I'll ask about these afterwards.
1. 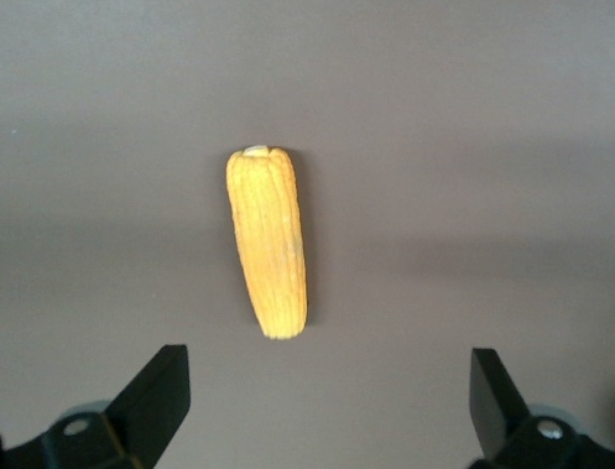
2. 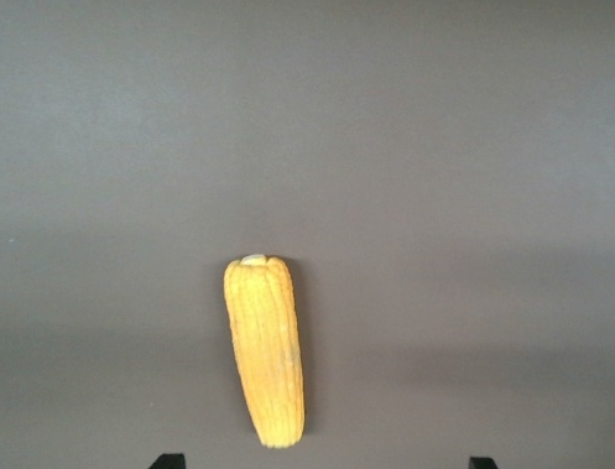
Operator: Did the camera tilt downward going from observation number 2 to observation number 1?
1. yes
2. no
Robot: 1
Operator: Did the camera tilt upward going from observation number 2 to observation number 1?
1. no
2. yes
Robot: 1
